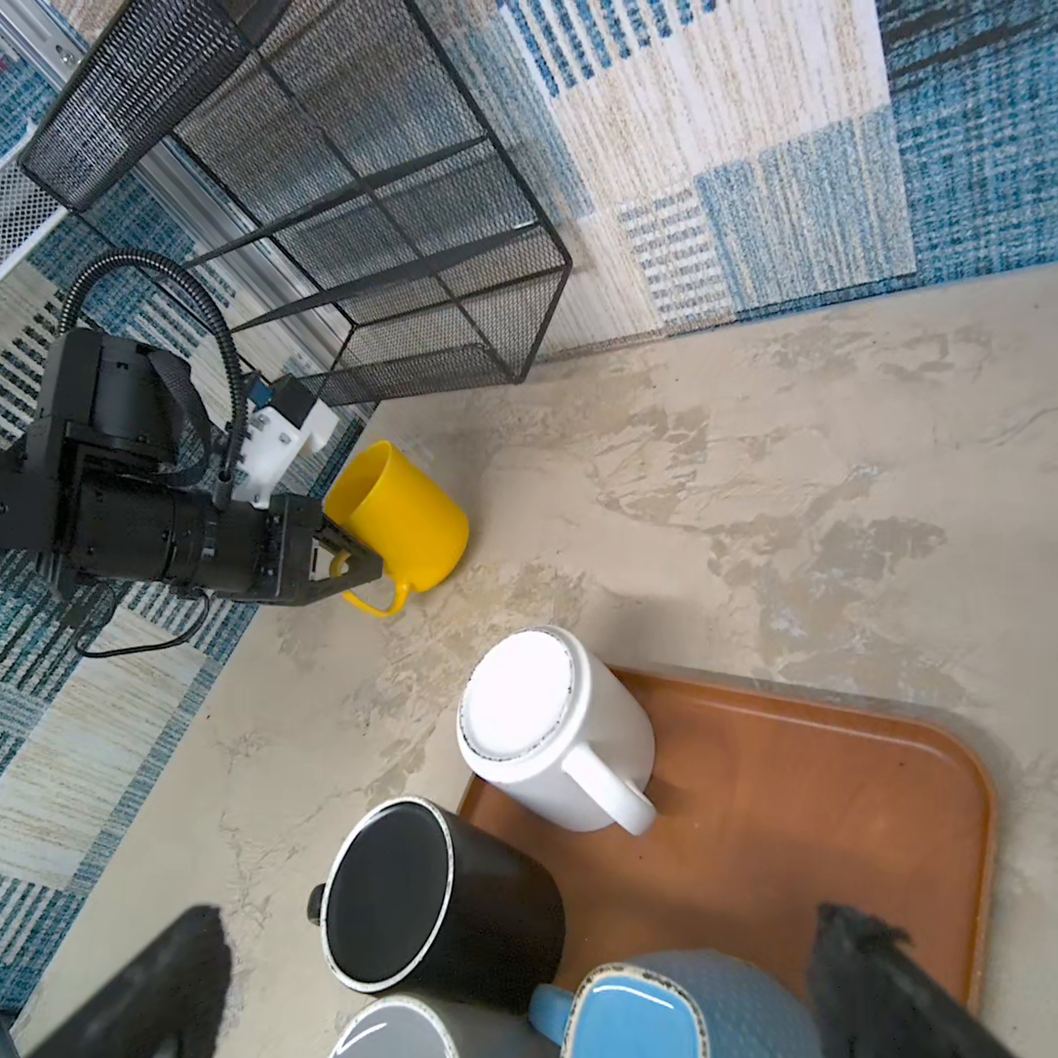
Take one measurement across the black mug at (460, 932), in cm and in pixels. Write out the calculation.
Real span ≈ 11.9 cm
Opposite edges: (334, 864), (548, 980)
Span in pixels = √((548 - 334)² + (980 - 864)²) = 243 px
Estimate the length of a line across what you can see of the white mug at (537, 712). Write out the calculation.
Real span ≈ 10.9 cm
Opposite edges: (473, 670), (646, 785)
Span in pixels = √((646 - 473)² + (785 - 670)²) = 208 px
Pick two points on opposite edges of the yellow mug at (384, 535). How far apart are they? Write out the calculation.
Real span ≈ 11.4 cm
Opposite edges: (334, 485), (434, 585)
Span in pixels = √((434 - 334)² + (585 - 485)²) = 141 px
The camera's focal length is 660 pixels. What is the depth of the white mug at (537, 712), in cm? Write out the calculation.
Distance from the camera = focal length · real span / span in pixels = 660 · 10.9 / 208 = 34.6 cm
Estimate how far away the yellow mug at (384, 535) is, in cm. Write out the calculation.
Distance from the camera = focal length · real span / span in pixels = 660 · 11.4 / 141 = 53.4 cm
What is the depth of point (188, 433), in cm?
39.2
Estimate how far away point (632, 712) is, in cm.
35.3
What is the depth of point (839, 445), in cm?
41.0
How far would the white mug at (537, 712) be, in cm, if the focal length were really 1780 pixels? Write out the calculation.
Distance from the camera = focal length · real span / span in pixels = 1780 · 10.9 / 208 = 93.3 cm
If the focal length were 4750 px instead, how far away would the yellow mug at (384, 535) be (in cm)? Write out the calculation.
Distance from the camera = focal length · real span / span in pixels = 4750 · 11.4 / 141 = 384.0 cm
